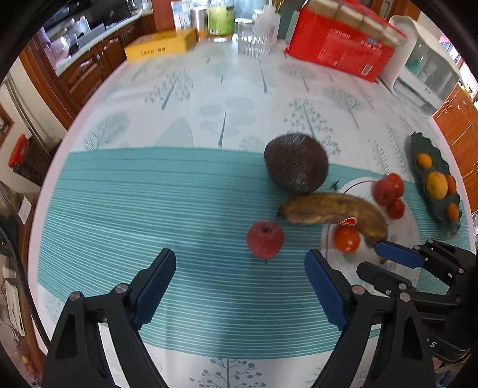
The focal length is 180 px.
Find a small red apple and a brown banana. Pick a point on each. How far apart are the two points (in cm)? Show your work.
Small red apple: pixel (265, 240), depth ≈ 15.0 cm
Brown banana: pixel (331, 211), depth ≈ 16.0 cm
Difference in the image plane ≈ 7.1 cm
Depth difference = 16.0 − 15.0 = 1.0 cm
Total distance = √(difference in the image plane² + depth difference²) = √(7.1² + 1.0²) = 7.2 cm
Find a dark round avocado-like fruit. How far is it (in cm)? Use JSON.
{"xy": [297, 166], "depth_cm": 15.2}
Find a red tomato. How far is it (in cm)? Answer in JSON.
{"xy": [346, 238], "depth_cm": 15.9}
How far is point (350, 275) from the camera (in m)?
0.164
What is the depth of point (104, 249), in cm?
16.3
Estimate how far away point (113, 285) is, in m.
0.150
